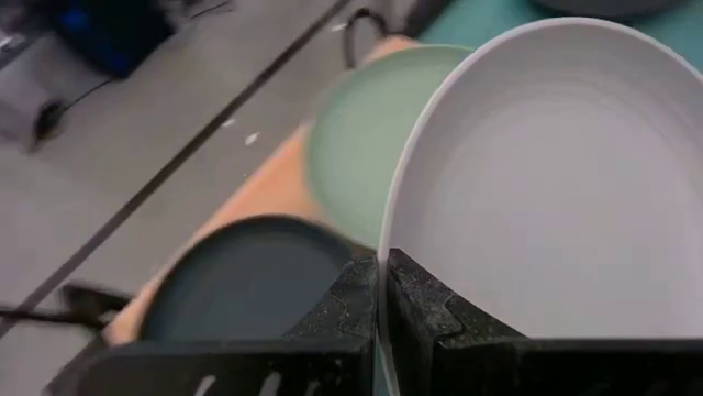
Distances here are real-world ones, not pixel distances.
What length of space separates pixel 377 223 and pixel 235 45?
2049 millimetres

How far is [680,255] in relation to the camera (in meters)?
0.153

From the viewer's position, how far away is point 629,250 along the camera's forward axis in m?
0.148

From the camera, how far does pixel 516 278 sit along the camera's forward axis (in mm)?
135

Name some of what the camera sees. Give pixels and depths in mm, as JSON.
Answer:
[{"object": "pale green plate", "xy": [368, 139], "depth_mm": 336}, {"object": "dark plate", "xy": [247, 288], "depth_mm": 301}, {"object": "white plate", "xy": [549, 188], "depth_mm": 141}]

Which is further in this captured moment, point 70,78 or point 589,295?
point 70,78

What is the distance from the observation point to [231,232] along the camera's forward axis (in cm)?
30.7

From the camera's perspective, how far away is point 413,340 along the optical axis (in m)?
0.073

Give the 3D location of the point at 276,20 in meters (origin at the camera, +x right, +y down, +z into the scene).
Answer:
(-0.446, -1.030, 2.015)

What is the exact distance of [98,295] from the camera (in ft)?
1.230

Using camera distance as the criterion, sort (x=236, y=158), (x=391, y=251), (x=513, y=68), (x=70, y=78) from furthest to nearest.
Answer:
1. (x=70, y=78)
2. (x=236, y=158)
3. (x=513, y=68)
4. (x=391, y=251)

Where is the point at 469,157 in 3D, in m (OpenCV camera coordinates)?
(0.043, -0.016, 0.132)

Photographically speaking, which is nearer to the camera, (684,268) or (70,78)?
(684,268)

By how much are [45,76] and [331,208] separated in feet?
8.920

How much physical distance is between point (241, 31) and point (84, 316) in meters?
2.072

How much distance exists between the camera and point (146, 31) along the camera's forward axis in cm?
209.5

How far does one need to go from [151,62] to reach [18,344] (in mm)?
1576

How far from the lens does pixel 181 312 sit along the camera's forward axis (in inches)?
11.92
